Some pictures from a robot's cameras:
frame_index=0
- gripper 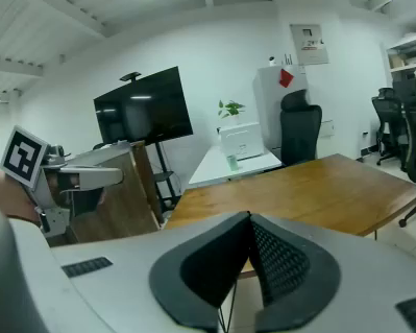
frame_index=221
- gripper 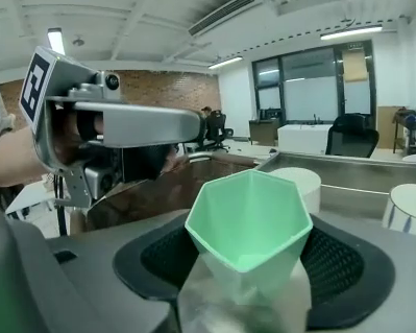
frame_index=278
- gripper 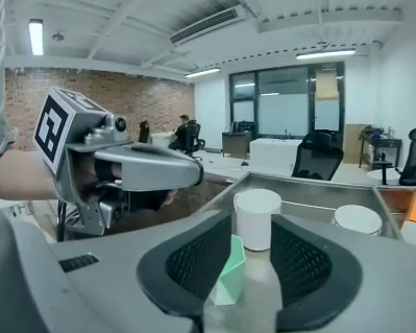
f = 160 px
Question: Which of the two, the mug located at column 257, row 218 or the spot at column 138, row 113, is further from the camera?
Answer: The spot at column 138, row 113.

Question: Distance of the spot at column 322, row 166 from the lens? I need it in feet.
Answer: Around 3.8 feet.

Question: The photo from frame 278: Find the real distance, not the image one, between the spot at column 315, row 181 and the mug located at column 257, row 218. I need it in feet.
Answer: Around 0.7 feet.

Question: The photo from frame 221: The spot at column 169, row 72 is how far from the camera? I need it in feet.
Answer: Around 13.7 feet.

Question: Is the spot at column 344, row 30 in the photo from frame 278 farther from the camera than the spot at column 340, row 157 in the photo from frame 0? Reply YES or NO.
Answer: YES.

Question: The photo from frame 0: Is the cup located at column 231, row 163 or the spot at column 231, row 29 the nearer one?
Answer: The cup located at column 231, row 163.

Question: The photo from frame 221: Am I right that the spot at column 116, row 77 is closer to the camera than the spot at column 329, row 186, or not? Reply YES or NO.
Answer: YES.

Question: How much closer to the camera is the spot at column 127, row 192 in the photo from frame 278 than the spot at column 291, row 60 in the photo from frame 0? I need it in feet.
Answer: 4.1 feet.

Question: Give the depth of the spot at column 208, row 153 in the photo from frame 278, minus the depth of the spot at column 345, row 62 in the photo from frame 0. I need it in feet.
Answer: 12.5 feet.

